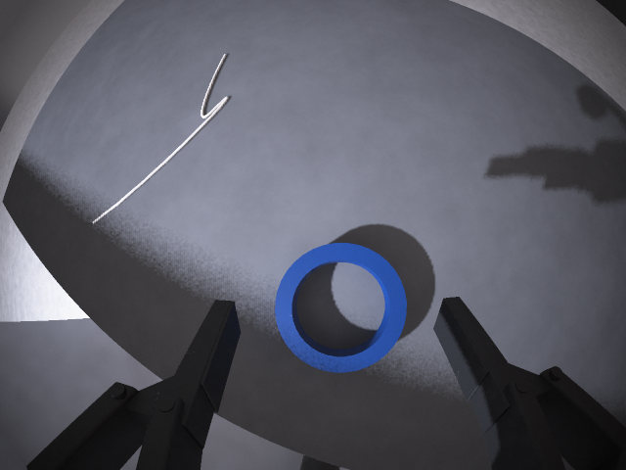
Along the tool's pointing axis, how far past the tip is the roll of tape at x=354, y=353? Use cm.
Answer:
6.7 centimeters
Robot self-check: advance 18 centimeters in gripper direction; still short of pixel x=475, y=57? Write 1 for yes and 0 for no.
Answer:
1
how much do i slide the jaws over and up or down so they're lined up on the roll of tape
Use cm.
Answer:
Right: 2.2 centimeters; down: 9.8 centimeters
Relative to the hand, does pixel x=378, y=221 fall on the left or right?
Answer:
Right
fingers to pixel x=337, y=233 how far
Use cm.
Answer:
14.5 centimeters
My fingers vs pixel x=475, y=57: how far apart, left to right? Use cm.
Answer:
Right: 20.4 centimeters
